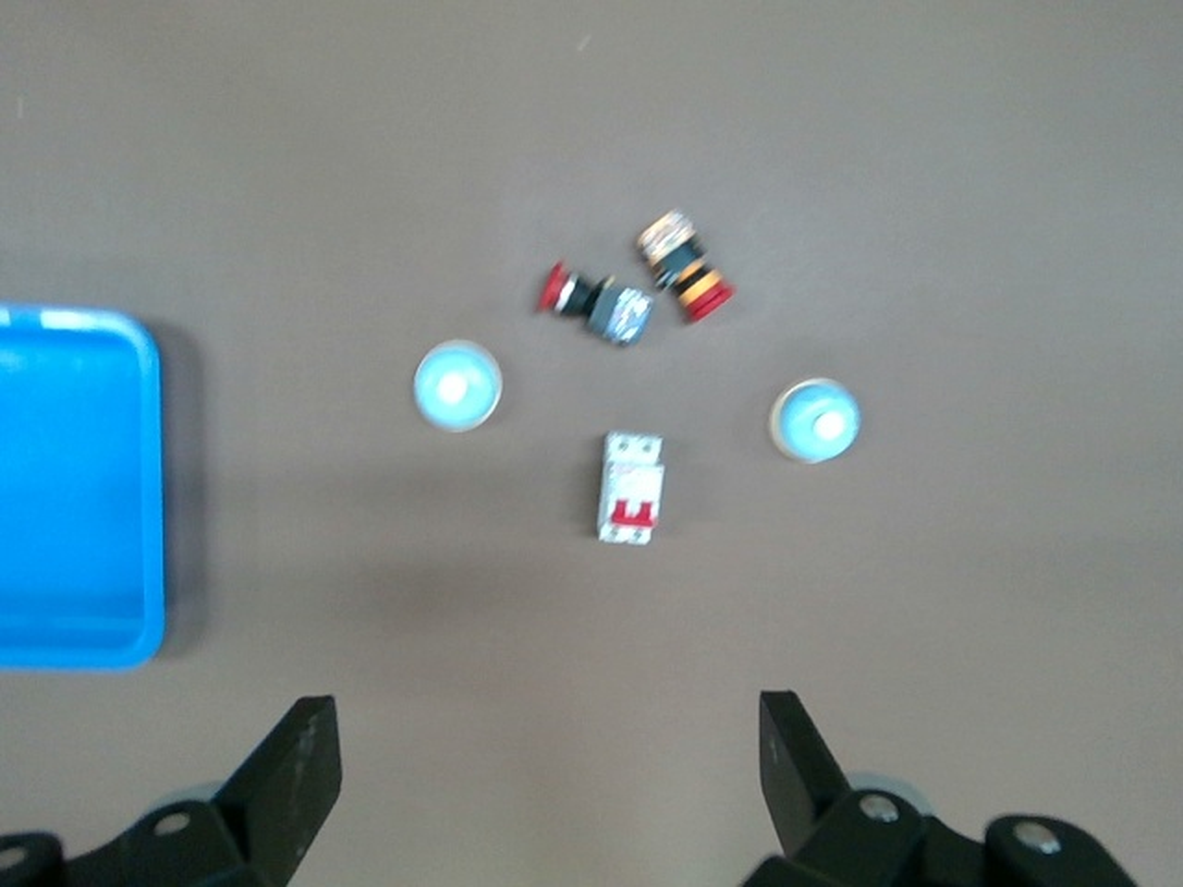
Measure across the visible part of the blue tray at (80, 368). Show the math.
Real size ~ 26.3 cm
Edges: (82, 309), (82, 668)
Apparent size = 668 - 309 = 359 px
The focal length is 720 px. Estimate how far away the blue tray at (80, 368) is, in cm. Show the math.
Distance from the camera = focal length * real size / apparent size = 720 * 26.3 / 359 = 52.7 cm
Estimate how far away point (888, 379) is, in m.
0.567
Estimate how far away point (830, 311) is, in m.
0.558
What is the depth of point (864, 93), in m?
0.540
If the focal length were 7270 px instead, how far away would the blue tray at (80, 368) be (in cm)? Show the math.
Distance from the camera = focal length * real size / apparent size = 7270 * 26.3 / 359 = 532.6 cm
